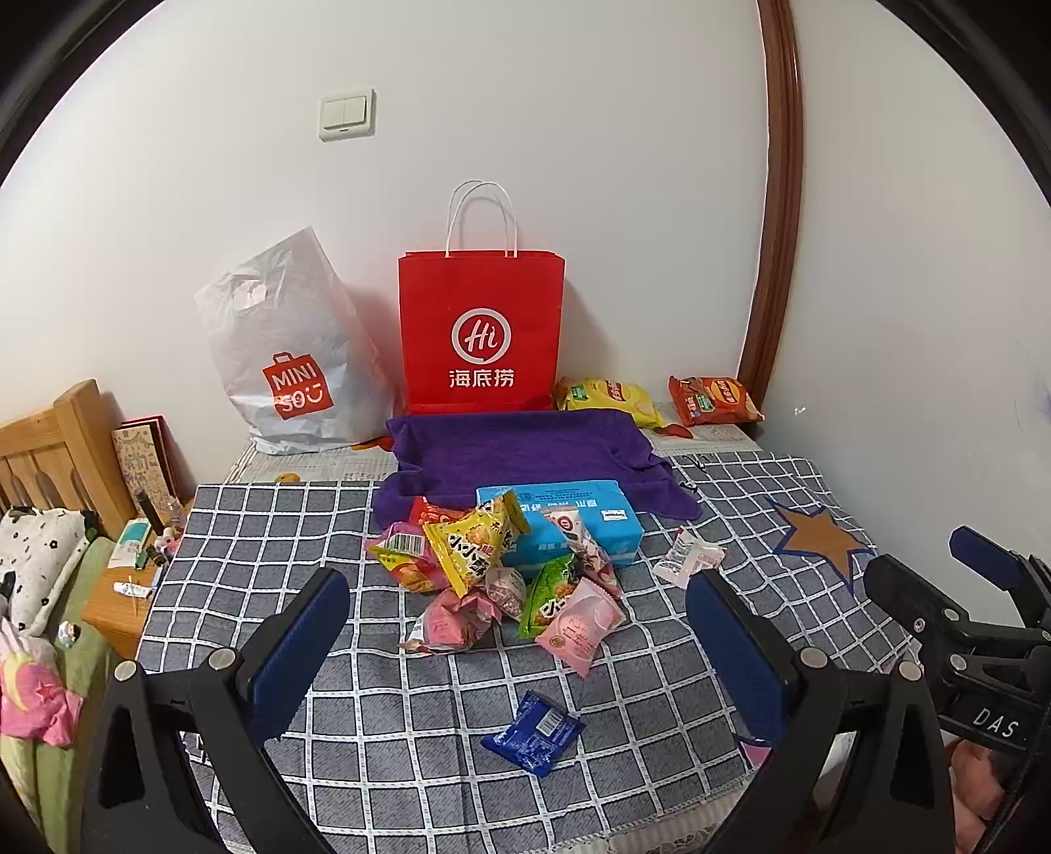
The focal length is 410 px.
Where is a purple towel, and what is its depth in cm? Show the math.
Position in the image: (447, 454)
Edge pixels: (398, 471), (668, 463)
Size in pixels = sqrt((668 - 398)**2 + (471 - 463)**2) = 270 px
Real size ~ 34.6 cm
Depth = focal length * real size / size in pixels = 410 * 34.6 / 270 = 52.5 cm
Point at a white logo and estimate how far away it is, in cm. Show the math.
Position in the image: (487, 339)
Edge pixels: (451, 336), (510, 336)
Size in pixels = 510 - 451 = 59 px
Real size ~ 8.4 cm
Depth = focal length * real size / size in pixels = 410 * 8.4 / 59 = 58.4 cm
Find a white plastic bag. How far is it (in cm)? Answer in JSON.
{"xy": [297, 362], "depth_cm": 47.9}
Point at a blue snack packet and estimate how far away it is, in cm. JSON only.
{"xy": [542, 730], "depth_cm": 24.2}
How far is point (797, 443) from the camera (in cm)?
67.4
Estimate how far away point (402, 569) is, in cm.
32.9
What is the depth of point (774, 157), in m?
0.515
